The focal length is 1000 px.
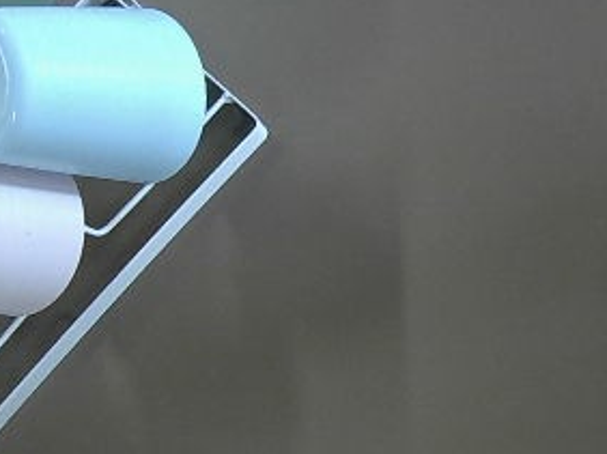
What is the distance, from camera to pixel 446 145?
1.671 ft

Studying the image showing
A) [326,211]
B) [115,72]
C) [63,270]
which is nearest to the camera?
[115,72]

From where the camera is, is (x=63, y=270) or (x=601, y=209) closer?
(x=63, y=270)

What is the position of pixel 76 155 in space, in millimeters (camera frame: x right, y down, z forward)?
(-89, -28, 418)

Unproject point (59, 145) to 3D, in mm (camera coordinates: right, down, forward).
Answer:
(-94, -31, 410)

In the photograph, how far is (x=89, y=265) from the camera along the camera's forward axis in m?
0.543

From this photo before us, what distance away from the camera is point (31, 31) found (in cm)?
39.8

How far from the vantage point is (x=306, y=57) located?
545 mm

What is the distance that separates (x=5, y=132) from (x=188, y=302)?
15.6 centimetres

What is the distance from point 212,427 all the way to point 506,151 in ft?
0.662

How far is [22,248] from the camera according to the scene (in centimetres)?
42.6

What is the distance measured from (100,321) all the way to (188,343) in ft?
0.165

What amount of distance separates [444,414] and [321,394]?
62 mm

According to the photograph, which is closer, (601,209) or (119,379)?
(601,209)

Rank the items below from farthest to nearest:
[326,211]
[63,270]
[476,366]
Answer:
[326,211] > [476,366] > [63,270]

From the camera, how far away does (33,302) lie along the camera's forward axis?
0.445m

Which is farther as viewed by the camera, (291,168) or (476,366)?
(291,168)

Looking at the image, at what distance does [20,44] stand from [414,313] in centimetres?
21.5

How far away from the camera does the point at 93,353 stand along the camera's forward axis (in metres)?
0.531

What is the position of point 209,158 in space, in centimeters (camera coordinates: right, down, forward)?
(-4.8, -3.6, 54.0)

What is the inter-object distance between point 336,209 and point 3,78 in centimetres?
18.4

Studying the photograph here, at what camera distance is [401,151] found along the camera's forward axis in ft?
1.691

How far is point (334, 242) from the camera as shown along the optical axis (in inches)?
20.14
